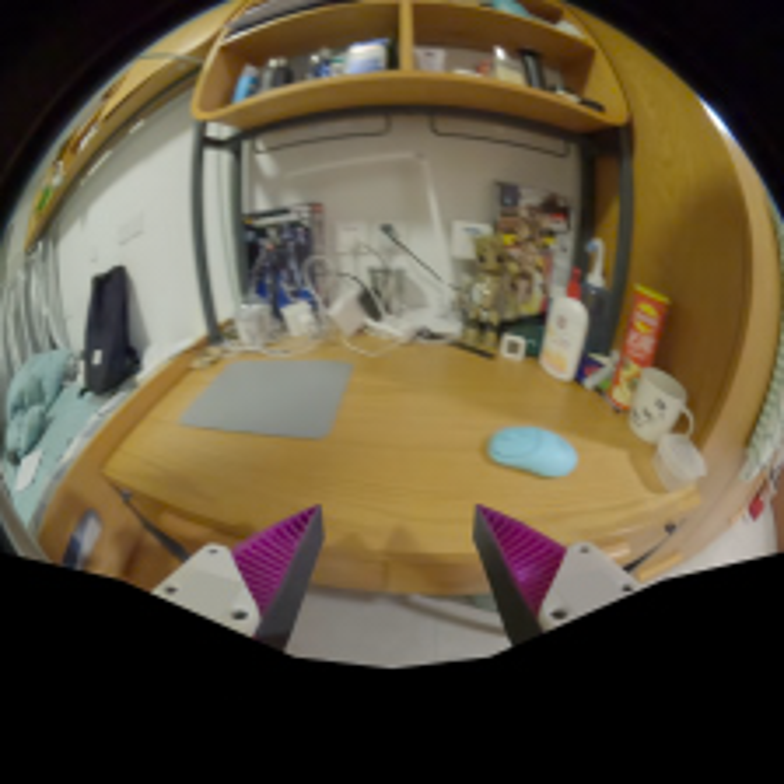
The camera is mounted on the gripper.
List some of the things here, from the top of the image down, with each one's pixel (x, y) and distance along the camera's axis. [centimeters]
small white square device: [348, 313], 63.6 cm
small white square device: [299, 320], 65.7 cm
white lotion bottle: [565, 337], 46.7 cm
small white square device: [512, 348], 57.1 cm
red snack box: [645, 358], 36.1 cm
gray mat: [257, 397], 46.6 cm

